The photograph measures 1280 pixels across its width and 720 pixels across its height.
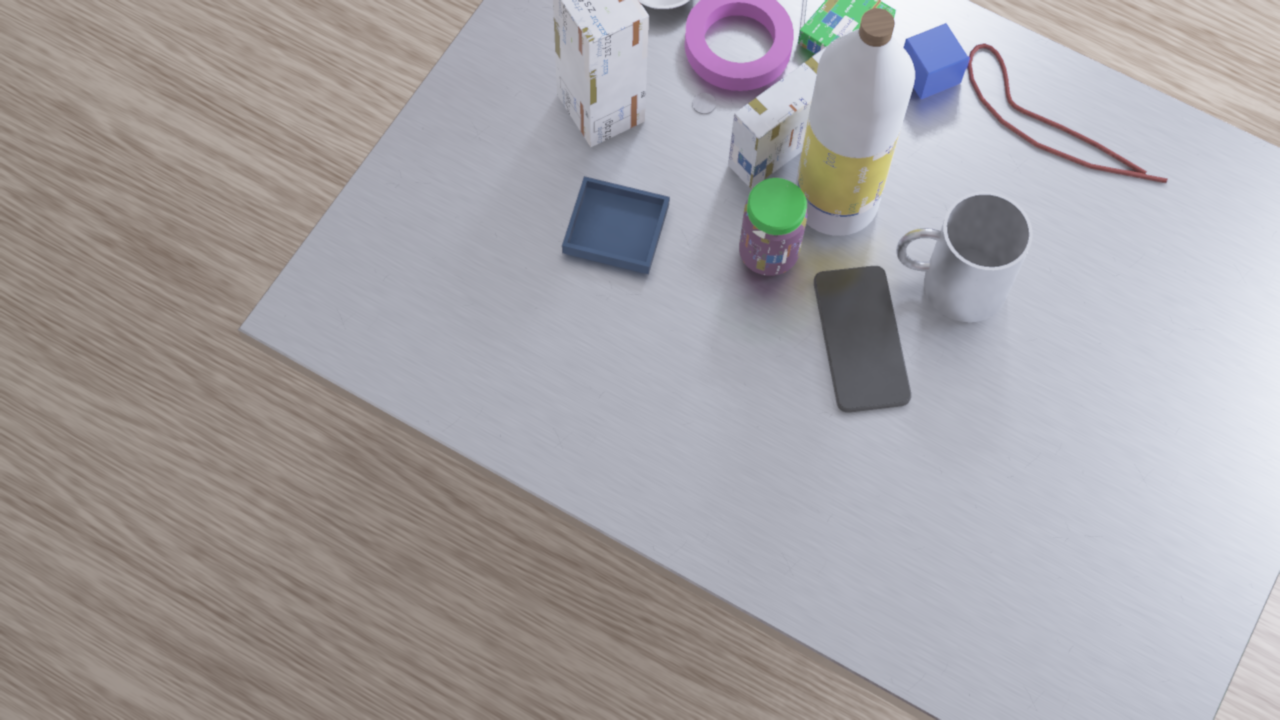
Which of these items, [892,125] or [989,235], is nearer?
[892,125]

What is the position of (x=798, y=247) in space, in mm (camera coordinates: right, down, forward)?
(156, -111, 1774)

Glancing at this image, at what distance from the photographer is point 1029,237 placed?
1.701 meters

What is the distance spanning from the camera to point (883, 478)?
1.721 metres

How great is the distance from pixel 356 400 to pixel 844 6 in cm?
66.3

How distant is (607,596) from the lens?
7.569 ft

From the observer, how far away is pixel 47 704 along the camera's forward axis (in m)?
2.238

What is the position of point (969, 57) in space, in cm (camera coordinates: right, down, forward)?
(35.0, -32.2, 191.2)

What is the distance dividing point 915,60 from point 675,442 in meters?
0.484

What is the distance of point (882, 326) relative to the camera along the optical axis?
1778 millimetres

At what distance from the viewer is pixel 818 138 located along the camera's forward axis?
1.691 m

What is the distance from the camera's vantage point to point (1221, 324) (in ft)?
5.886

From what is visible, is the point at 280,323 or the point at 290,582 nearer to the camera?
the point at 280,323

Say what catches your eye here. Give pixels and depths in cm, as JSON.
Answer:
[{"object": "phone", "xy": [862, 339], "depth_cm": 177.1}]

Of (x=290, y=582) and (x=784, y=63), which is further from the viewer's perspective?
(x=290, y=582)

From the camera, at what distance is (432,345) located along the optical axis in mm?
1770

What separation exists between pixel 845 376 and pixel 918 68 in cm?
35.0

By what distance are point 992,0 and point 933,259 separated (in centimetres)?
106.5
